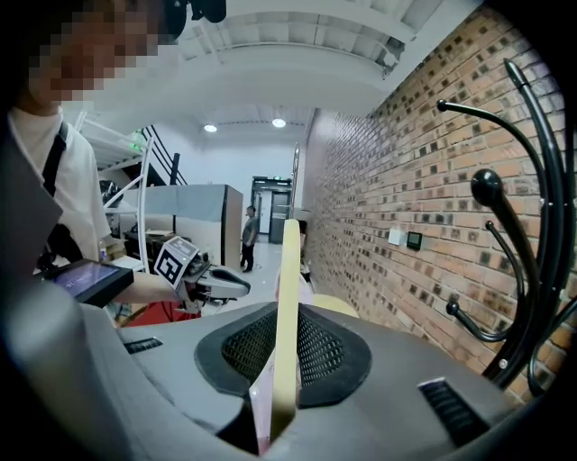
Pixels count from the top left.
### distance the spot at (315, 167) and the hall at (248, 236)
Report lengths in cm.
281 cm

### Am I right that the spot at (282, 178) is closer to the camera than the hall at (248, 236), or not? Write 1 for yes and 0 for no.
0

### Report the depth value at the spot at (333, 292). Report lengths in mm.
1780 mm

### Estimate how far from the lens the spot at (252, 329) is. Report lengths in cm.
7 cm

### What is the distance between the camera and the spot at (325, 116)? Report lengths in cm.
264 cm

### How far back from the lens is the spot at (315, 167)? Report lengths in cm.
384 cm

